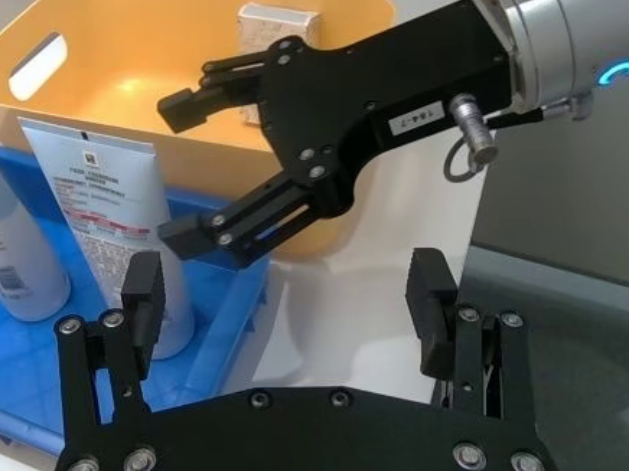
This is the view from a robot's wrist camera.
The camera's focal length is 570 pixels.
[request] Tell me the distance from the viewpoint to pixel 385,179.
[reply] 19.6 inches
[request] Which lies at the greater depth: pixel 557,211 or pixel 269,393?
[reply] Pixel 557,211
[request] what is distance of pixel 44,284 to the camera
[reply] 14.9 inches
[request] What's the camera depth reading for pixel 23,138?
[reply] 15.6 inches
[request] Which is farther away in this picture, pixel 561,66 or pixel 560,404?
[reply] Pixel 560,404
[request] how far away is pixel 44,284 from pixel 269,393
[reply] 12.0 inches
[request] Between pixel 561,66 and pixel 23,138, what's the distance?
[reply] 14.1 inches
